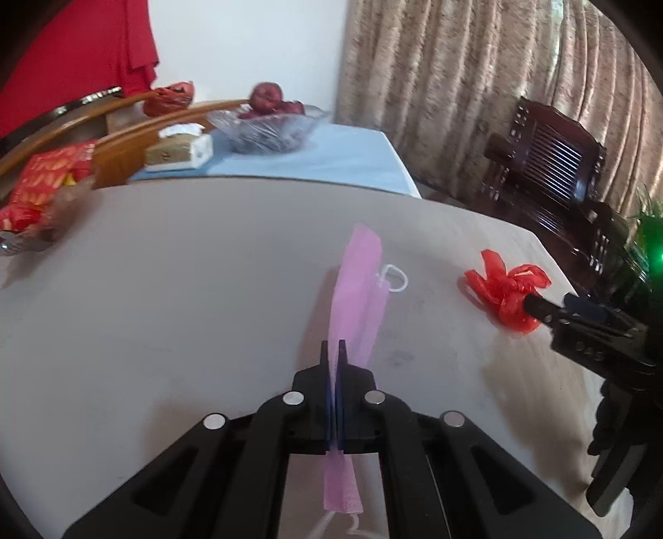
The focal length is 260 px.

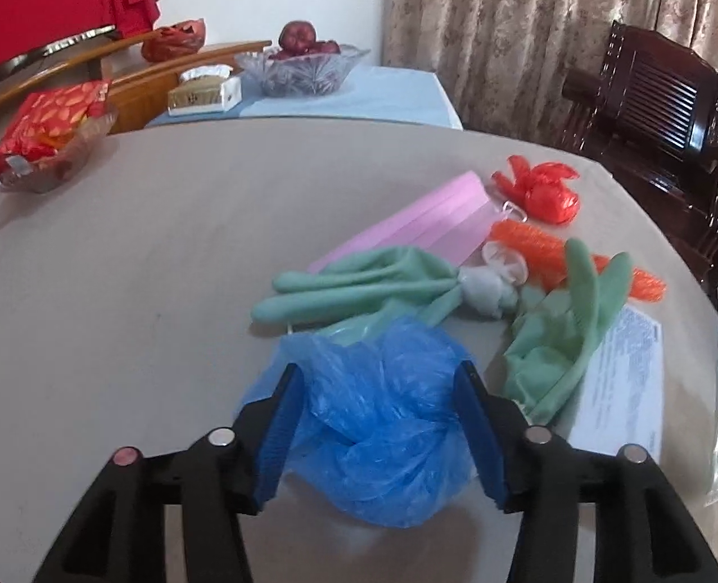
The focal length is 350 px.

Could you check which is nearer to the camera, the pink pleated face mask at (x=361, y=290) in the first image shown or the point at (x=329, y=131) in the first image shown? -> the pink pleated face mask at (x=361, y=290) in the first image shown
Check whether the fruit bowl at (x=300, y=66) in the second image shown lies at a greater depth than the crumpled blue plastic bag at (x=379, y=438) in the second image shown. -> yes
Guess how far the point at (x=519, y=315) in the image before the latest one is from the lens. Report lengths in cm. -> about 17.7 cm
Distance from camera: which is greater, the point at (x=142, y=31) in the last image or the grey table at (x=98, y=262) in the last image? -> the point at (x=142, y=31) in the last image
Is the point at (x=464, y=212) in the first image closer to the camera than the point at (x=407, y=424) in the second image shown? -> no
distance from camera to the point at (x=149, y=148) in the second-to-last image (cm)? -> about 34.1 cm
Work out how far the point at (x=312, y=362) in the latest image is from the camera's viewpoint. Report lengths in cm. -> about 12.7 cm
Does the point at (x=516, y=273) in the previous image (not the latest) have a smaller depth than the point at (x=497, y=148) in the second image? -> yes
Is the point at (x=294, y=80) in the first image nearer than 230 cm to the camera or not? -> yes
